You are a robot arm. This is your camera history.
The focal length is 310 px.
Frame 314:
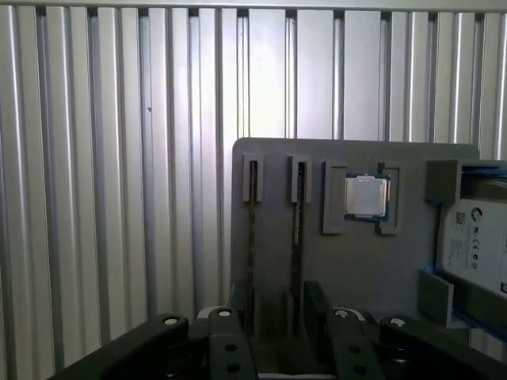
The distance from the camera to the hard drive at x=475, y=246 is 21.6 centimeters.
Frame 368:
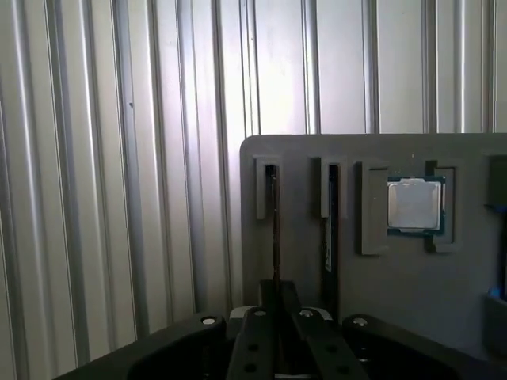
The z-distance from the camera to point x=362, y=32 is 19.9 centimeters.
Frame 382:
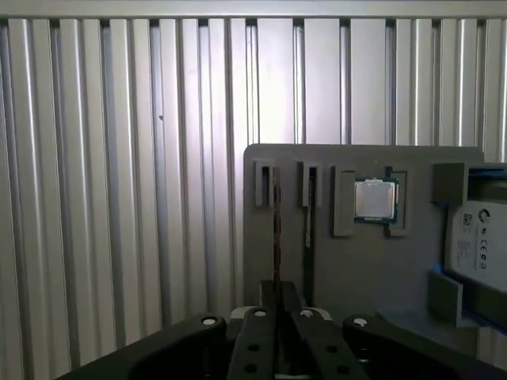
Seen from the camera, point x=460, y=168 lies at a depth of 23.0 centimeters.
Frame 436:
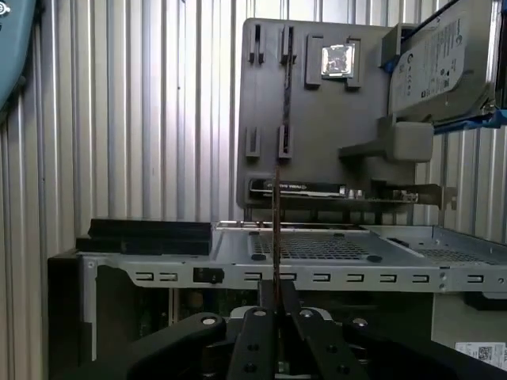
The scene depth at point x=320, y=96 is 35.7 centimeters.
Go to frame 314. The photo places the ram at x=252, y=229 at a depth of 25.2 centimeters.
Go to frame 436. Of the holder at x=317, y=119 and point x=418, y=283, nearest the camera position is point x=418, y=283.
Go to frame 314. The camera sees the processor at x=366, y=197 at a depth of 24.8 centimeters.
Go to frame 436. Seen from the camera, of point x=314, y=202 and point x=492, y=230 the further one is point x=492, y=230.
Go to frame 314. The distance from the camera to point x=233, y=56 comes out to 25.2 centimeters.
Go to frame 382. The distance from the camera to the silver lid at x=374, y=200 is 25.4 centimeters.
